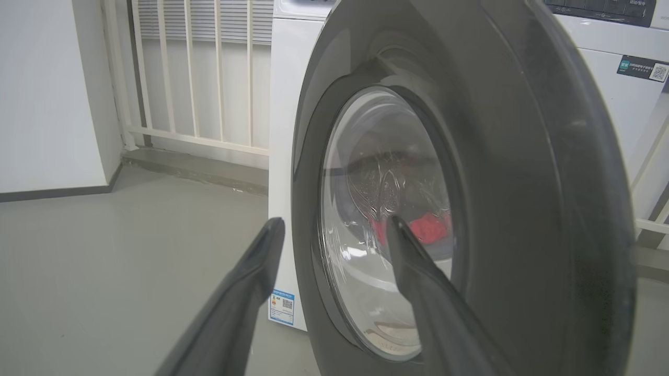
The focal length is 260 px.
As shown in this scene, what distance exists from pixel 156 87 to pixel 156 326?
1.335 meters

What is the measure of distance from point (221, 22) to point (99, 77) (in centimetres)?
72.3

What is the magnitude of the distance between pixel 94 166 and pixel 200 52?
0.832m

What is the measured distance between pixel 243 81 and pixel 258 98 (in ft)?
0.377

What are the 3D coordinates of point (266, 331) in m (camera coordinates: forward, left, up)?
(0.694, 0.191, -0.355)

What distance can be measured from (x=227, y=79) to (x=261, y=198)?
0.652m

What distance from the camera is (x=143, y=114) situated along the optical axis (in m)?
1.476

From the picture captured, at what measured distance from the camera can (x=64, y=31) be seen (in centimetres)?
103.6

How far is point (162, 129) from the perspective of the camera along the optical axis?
1500 mm

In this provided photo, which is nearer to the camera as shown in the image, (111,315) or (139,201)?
(111,315)

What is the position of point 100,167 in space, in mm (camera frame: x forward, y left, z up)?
(1315, 1266, 187)

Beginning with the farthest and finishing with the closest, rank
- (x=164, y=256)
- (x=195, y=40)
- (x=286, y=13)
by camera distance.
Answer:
1. (x=195, y=40)
2. (x=164, y=256)
3. (x=286, y=13)

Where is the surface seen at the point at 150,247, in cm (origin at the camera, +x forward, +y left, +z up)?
(96.8, 72.1, -17.5)

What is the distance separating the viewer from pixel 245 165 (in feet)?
5.105

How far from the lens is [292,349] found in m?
0.659

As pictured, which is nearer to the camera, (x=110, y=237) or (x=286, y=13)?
(x=286, y=13)

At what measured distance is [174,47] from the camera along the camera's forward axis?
4.206 ft

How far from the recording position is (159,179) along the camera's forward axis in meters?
1.564

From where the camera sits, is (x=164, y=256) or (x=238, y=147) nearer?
(x=164, y=256)

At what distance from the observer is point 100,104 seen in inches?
50.68

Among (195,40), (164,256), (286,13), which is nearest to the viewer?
(286,13)

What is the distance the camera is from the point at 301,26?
0.421 metres

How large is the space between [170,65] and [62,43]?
442mm
